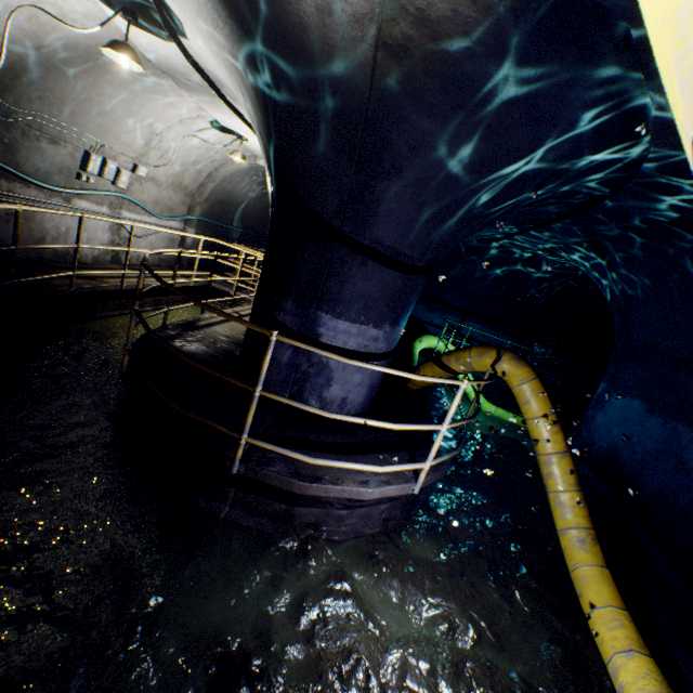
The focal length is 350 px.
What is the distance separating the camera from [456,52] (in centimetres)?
250

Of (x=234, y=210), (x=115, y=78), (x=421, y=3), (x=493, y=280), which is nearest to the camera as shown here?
(x=421, y=3)

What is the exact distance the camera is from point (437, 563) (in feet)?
12.4

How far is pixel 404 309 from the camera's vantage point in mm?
4641

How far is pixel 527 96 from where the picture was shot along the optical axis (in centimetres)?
275

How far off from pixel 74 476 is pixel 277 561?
7.49 ft

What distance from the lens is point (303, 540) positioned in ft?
11.0

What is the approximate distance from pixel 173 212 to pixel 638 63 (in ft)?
33.9

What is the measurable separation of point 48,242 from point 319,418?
21.7 feet

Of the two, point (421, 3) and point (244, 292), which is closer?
point (421, 3)

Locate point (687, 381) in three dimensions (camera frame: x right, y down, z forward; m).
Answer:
(5.43, 0.56, 5.53)

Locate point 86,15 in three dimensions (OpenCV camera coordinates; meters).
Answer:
(-3.34, -4.24, 4.44)

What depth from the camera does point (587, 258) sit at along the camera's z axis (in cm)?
752

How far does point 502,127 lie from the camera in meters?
3.03

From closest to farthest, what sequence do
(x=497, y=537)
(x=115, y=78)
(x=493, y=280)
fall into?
(x=497, y=537) → (x=115, y=78) → (x=493, y=280)

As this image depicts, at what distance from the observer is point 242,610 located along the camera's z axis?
109 inches

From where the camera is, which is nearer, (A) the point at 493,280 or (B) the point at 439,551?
(B) the point at 439,551

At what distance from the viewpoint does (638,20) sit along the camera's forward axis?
1.97m

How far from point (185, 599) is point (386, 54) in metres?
4.48

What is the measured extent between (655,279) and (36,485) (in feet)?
29.7

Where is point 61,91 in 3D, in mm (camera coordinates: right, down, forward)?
(-4577, -4091, 5559)

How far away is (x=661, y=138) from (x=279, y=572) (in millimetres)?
4971
